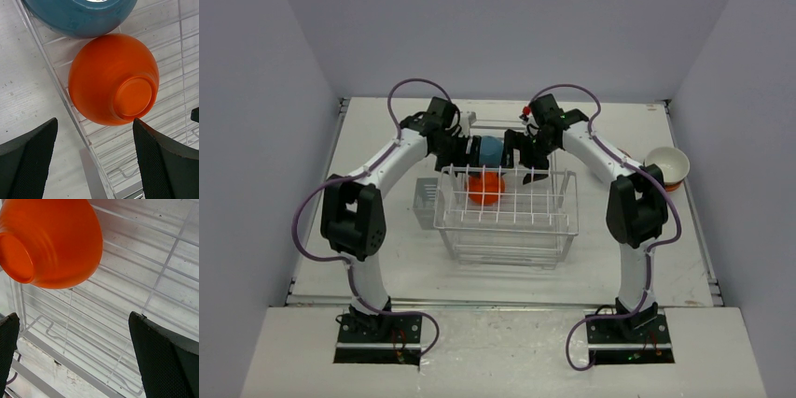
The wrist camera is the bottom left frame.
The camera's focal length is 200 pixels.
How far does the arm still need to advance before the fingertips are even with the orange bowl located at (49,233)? 0.05 m
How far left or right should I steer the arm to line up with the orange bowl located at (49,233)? left by 0.02 m
